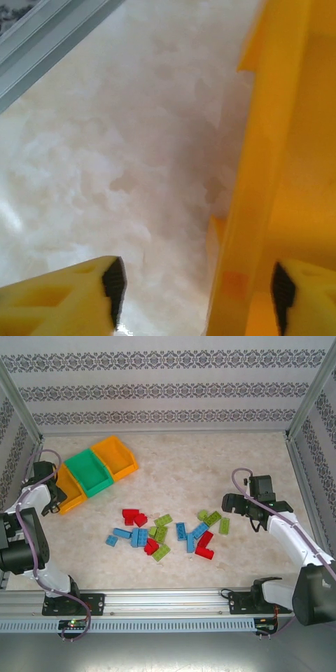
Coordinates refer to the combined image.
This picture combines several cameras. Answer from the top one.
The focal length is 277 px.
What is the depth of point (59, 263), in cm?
14.7
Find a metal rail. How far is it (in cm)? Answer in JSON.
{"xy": [25, 63], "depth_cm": 15.0}
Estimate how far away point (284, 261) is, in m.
0.088
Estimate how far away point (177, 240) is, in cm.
14.8
